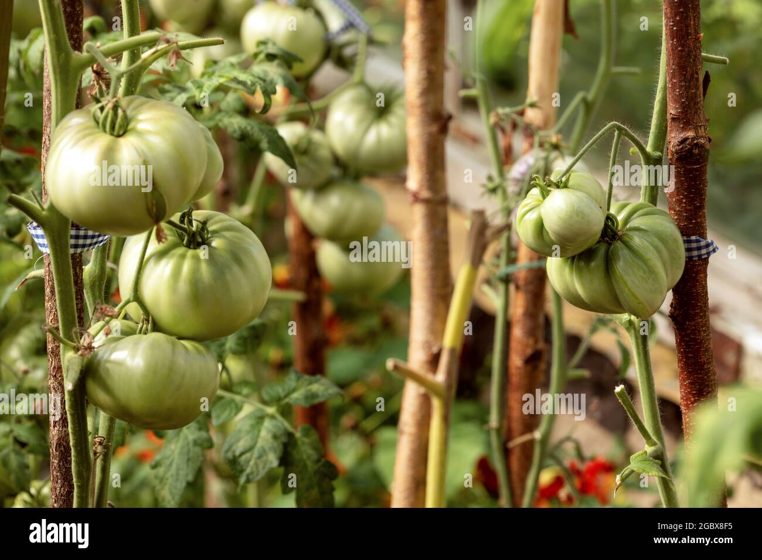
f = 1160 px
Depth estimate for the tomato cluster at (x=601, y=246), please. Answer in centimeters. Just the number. 63.0
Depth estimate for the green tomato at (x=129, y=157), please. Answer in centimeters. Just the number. 55.5
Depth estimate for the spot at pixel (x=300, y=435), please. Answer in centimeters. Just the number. 83.2
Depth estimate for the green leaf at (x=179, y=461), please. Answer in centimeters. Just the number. 80.5
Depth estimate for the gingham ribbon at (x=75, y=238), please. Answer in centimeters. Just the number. 63.3
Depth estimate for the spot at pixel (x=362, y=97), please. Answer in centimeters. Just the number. 117.6
